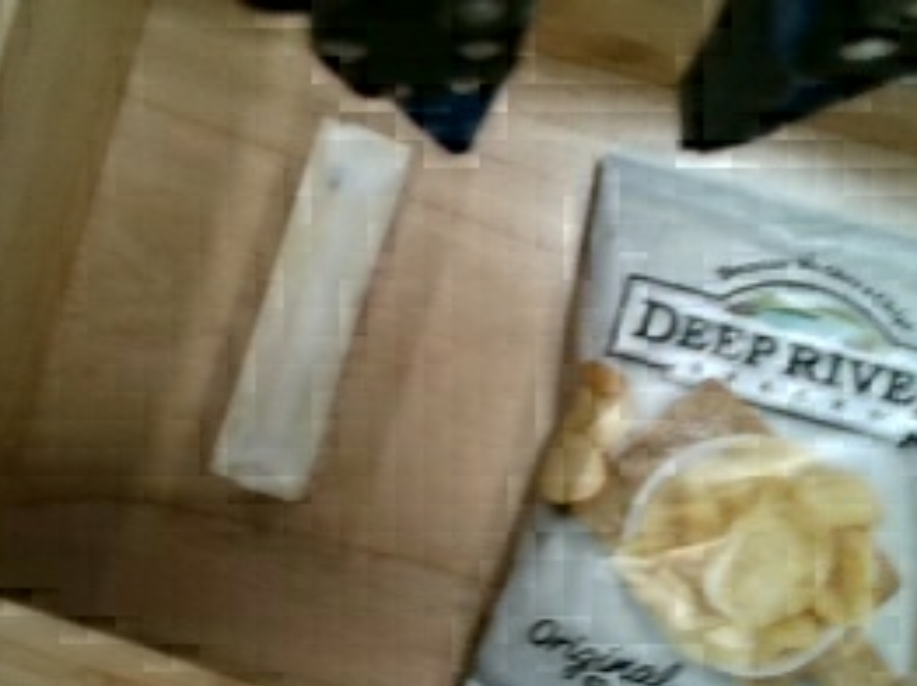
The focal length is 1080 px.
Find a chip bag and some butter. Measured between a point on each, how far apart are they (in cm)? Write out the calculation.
Chip bag: pixel (761, 488), depth ≈ 31.2 cm
Butter: pixel (309, 306), depth ≈ 33.5 cm
Offset across the image ≈ 14.3 cm
Depth offset = 33.5 - 31.2 = 2.3 cm
Total distance = √(offset across the image² + depth offset²) = √(14.3² + 2.3²) = 14.5 cm
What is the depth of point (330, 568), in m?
0.365
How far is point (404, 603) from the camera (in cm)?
36.2
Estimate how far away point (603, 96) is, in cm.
35.5
